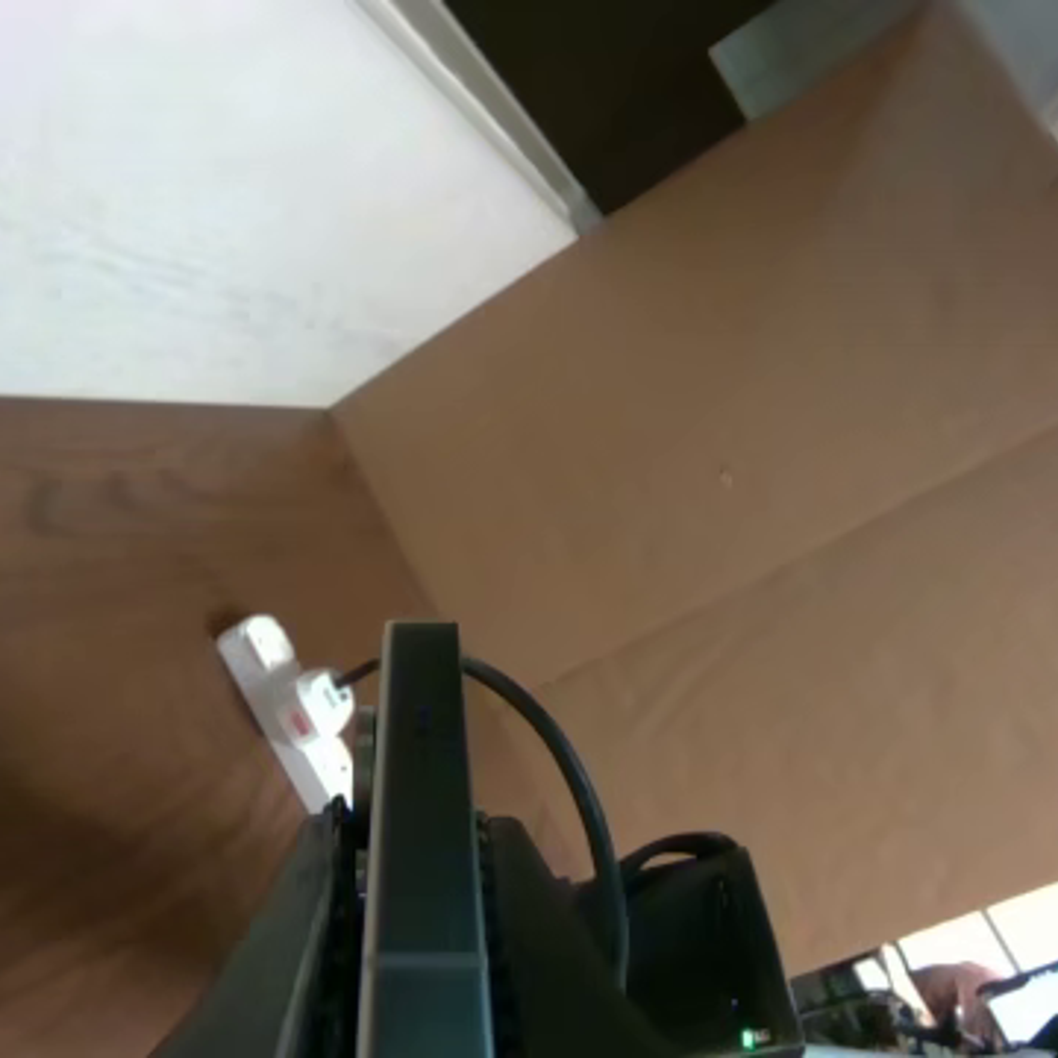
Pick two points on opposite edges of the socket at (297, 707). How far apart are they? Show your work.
Actual span ≈ 6.9 cm
Edge pixels: (259, 728), (339, 684)
Span in the image = sqrt((339 - 259)^2 + (728 - 684)^2) = 91 px
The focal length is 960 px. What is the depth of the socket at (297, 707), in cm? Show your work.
Distance from the camera = focal length * actual span / span in the image = 960 * 6.9 / 91 = 72.8 cm
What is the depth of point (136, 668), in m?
0.636
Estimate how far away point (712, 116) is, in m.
1.000
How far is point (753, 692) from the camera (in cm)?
102.0
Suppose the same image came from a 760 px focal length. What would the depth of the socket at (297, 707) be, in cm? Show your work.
Distance from the camera = focal length * actual span / span in the image = 760 * 6.9 / 91 = 57.6 cm
